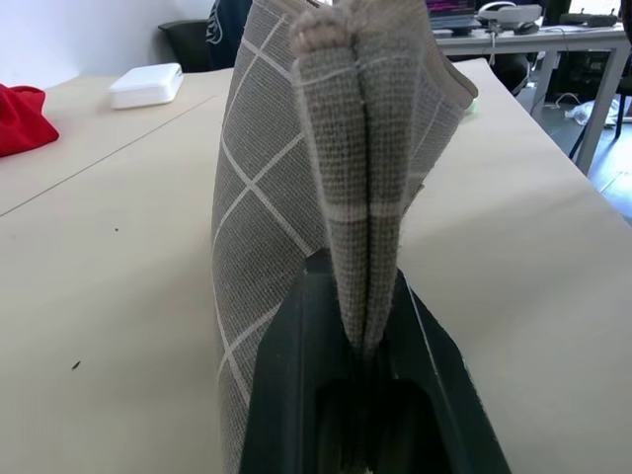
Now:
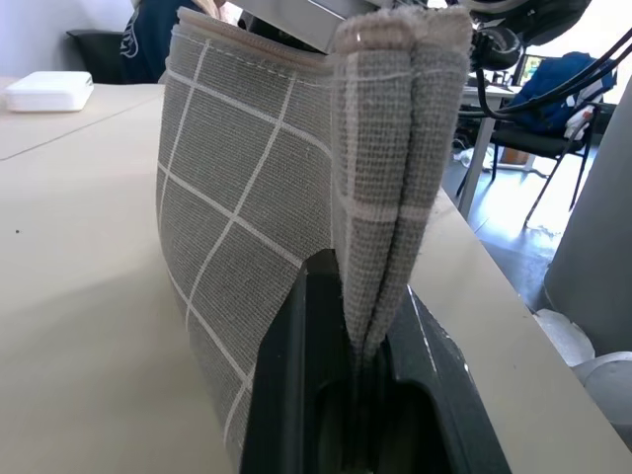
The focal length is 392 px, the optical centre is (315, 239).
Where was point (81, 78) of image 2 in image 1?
[172, 70]
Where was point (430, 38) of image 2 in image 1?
moved
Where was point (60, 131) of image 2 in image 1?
[155, 124]
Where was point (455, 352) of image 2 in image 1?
on the gripper
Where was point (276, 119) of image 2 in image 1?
hidden
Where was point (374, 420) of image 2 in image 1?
on the gripper
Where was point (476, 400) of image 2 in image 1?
on the gripper
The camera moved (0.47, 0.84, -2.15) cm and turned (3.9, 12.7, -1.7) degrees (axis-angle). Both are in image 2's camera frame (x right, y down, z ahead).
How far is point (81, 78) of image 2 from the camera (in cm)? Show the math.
Match in image 1: (172, 70)
Lens distortion: small
With the camera's turn undone = (172, 70) rotated by (-3.9, -12.7, 1.7) degrees = (74, 78)
Parallax in x = 74 - 81 = -7 px, too small to triangulate
Depth: about 55.0 cm
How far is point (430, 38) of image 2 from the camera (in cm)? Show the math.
Match in image 1: it moved, so can't triangulate
Depth: about 5.7 cm
